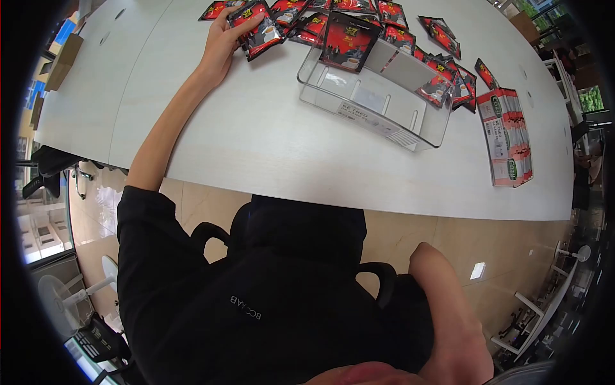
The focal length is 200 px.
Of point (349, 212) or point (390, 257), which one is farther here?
point (390, 257)

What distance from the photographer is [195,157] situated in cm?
26.4

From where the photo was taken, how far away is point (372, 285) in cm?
53.6

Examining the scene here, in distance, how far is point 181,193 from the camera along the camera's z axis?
3.121 feet

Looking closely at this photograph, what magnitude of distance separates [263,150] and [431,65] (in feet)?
1.106

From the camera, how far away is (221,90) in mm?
269

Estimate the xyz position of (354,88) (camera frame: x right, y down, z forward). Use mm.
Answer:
(59, -142, 286)

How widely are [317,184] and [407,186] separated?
0.481ft

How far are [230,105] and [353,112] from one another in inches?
7.31

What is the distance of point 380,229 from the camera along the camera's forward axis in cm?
107.1

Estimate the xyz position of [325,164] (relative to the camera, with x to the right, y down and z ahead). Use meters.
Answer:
(0.012, -0.021, 0.284)

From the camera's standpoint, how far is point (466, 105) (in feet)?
0.998

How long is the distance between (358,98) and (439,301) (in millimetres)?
305

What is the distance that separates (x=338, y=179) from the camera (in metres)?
0.286

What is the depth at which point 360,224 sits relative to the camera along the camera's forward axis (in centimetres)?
55.4

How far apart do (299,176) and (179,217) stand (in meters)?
1.051

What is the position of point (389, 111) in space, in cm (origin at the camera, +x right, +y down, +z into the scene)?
(11.7, -10.8, 29.0)

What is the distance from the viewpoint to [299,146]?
0.281 meters

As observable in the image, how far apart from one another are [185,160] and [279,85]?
19.1 centimetres
